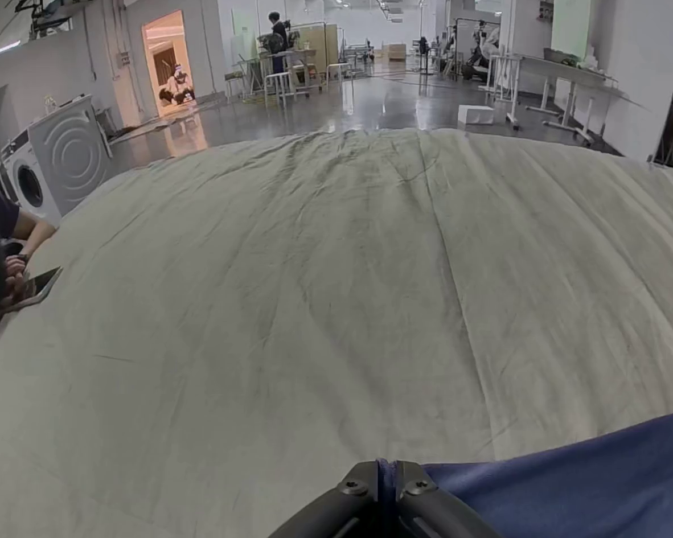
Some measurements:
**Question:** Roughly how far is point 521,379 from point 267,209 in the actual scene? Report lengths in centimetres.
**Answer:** 35.9cm

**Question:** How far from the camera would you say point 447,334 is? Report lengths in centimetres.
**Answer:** 22.5cm

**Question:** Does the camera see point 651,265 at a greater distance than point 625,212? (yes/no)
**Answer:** no

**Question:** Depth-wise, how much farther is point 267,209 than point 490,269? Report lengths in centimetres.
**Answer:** 14.8cm

